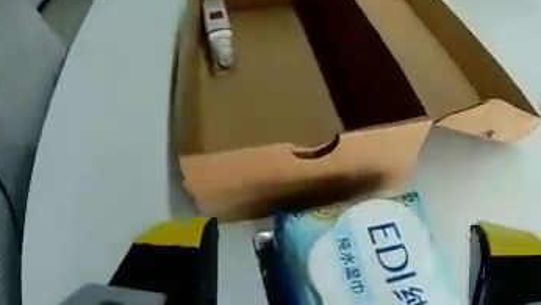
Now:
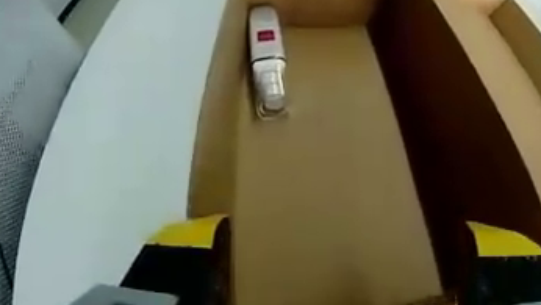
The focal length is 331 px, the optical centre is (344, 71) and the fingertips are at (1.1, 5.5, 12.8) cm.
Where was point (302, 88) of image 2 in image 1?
[245, 51]
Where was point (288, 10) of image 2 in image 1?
out of view
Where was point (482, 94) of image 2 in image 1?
[381, 47]
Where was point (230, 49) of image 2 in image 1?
[193, 20]
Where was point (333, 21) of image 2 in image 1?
[267, 1]
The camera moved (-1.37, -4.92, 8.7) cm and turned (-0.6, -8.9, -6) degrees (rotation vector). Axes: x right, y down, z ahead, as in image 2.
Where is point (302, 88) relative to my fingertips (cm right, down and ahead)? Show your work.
In image 1: (245, 51)
Lens distortion: small
With the camera's turn undone = (245, 51) rotated by (0.6, 8.9, 6) degrees = (301, 41)
Parallax in y = 41 - 88 = -47 px
Pixels from centre = 41 - 71 = -30 px
Depth = (focal length * move down - pixels from centre * move ahead) / parallax = (331 * (-4.92) - (-30) * 8.7) / (-47) = (-1628.52 - (-261)) / (-47) = -1367.52 / (-47) = 29.1 cm
Right of the camera = (x - centre x) * depth / focal length = (302 - 344) * 29.1 / 331 = -3.7 cm
Down from the camera = (y - centre y) * depth / focal length = (88 - 71) * 29.1 / 331 = 1.5 cm
From the fingertips = (right, down, depth) - fingertips = (-3.7, 1.5, 29.1) - (1.1, 5.5, 12.8) = (-4.8, -4.0, 16.3) cm
If I closed now, would that point be between the fingertips? no
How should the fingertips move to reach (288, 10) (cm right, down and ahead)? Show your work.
In image 1: out of view, so can't triangulate
Estimated depth: about 32.8 cm
Right of the camera: about -5.7 cm
Down from the camera: about -6.2 cm
From the fingertips = (right, down, depth) - fingertips = (-5.7, -6.2, 32.8) - (1.1, 5.5, 12.8) = (-6.8, -11.7, 20.0) cm
If I closed now, would that point be between the fingertips? no
